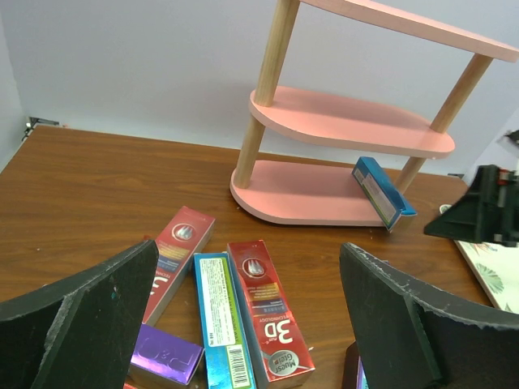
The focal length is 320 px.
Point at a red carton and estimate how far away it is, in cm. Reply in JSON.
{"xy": [280, 356], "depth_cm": 35.1}
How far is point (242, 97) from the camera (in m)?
0.70
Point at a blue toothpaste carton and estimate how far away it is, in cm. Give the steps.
Location: (228, 356)
Edges: (201, 323), (241, 319)
Size in pixels = sqrt((241 - 201)^2 + (323 - 319)^2) = 40 px
Real size ≈ 4.6 cm
Distance = focal length * real size / size in pixels = 320 * 4.6 / 40 = 36.8 cm
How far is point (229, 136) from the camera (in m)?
0.76
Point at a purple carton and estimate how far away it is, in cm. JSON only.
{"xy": [165, 360], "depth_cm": 30.9}
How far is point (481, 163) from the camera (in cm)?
95.3
